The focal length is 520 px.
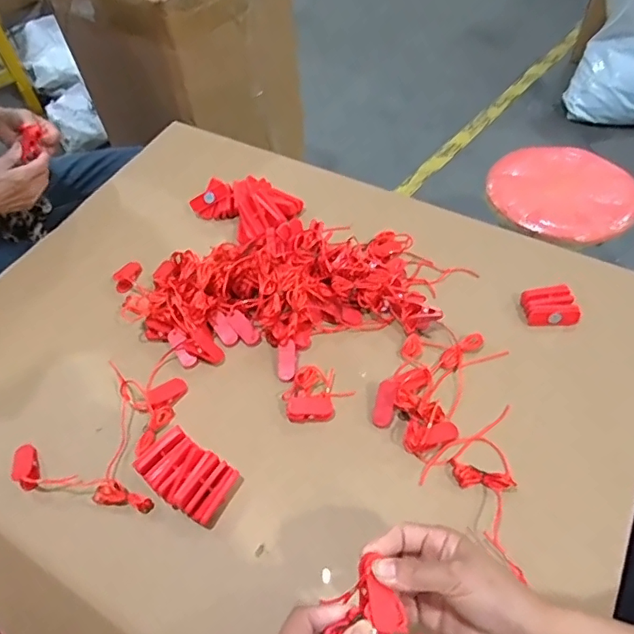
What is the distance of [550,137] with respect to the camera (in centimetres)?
166.1

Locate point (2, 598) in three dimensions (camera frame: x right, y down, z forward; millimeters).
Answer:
(-323, 289, 537)

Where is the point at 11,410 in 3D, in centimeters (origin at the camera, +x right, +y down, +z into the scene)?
(-34.9, 10.7, 59.8)

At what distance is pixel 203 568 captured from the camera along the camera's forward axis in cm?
49.6

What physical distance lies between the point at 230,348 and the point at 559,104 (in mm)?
1526

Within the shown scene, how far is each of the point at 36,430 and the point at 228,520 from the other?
24.8 cm

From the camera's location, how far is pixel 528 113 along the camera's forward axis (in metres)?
1.66

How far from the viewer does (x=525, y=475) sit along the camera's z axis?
652mm

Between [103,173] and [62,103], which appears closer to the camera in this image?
[103,173]

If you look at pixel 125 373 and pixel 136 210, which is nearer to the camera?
pixel 125 373

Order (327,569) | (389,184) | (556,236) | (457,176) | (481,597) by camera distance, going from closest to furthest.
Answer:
1. (481,597)
2. (327,569)
3. (556,236)
4. (457,176)
5. (389,184)

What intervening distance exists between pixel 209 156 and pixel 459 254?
1.423 ft

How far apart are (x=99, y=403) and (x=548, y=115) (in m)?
1.62

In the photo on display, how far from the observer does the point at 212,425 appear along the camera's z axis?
584mm

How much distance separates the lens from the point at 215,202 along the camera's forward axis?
772 millimetres

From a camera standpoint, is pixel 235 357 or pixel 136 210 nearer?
pixel 235 357

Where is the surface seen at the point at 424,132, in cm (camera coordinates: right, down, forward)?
(33.8, -58.2, 164.9)

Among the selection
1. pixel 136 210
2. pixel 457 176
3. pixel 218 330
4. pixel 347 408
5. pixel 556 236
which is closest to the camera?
pixel 347 408

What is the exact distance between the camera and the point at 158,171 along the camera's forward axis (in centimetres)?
83.5

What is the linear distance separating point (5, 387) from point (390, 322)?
463 mm

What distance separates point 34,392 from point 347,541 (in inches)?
15.62

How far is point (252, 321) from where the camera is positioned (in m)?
0.65

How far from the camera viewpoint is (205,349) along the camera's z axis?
61.6 cm
